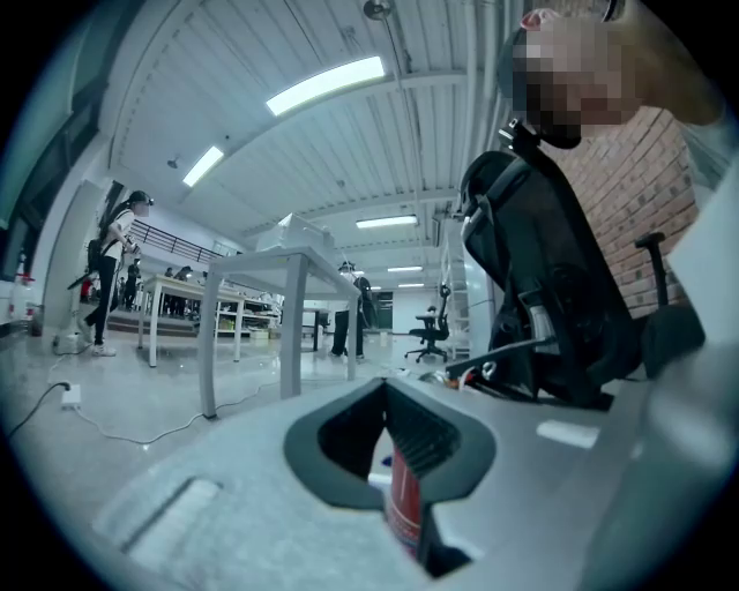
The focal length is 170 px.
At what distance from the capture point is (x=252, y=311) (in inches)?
155.33

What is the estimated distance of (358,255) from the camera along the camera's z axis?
480.5cm

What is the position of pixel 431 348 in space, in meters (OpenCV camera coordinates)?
(0.759, 0.798, 2.396)

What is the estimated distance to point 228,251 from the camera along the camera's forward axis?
13.060 feet

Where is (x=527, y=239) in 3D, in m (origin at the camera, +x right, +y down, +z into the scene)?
(0.412, -0.149, 0.386)

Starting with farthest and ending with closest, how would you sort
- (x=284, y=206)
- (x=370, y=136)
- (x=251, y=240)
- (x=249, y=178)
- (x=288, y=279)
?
(x=251, y=240) > (x=284, y=206) > (x=249, y=178) > (x=370, y=136) > (x=288, y=279)

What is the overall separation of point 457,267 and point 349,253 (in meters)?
3.18

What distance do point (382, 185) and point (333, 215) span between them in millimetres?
1170

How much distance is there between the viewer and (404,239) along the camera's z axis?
441.3 cm

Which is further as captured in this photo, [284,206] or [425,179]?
[284,206]

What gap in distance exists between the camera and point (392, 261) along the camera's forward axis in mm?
4655

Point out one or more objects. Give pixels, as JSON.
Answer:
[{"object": "extinguisher", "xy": [403, 496]}]

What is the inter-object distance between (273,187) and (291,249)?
10.363ft

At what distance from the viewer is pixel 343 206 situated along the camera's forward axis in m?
3.20

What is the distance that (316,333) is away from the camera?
9.507 feet

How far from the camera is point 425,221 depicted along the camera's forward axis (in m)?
3.69

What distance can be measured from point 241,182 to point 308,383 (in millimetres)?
3478

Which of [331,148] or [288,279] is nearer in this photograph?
[288,279]
